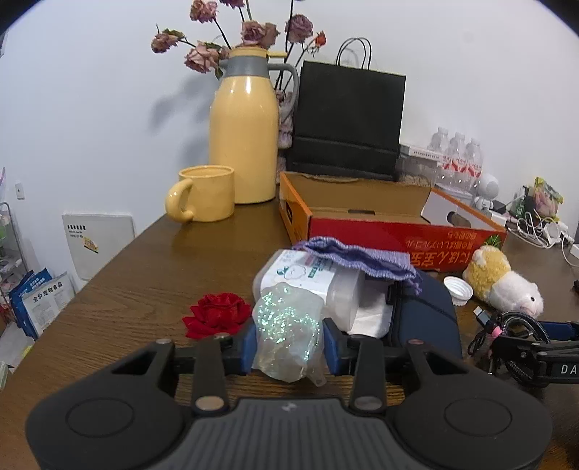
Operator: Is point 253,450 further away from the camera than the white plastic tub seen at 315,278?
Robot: nope
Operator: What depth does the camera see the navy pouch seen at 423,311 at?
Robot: about 0.196 m
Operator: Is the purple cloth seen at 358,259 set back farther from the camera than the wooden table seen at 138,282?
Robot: nope
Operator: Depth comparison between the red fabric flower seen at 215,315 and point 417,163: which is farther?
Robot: point 417,163
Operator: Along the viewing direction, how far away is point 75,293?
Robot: about 1.045 m
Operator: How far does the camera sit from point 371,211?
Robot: about 0.511 m
